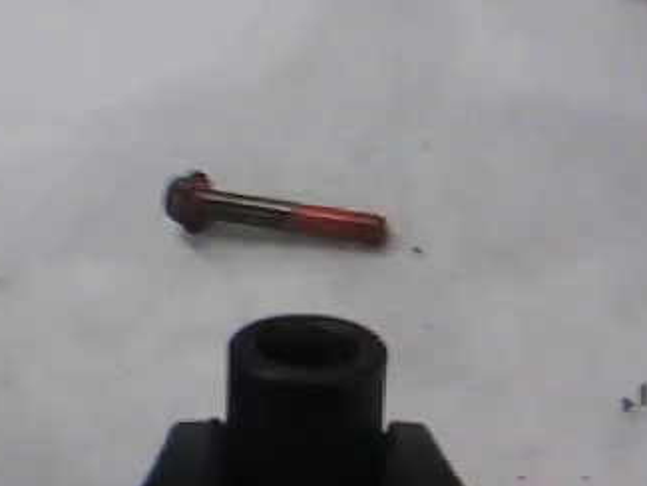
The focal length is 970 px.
- the point at column 247, row 90 depth value: 34.3 centimeters
- the point at column 642, row 381 camera distance: 24.1 centimeters
- the point at column 642, row 381–the point at column 64, row 126 distance: 22.5 centimeters
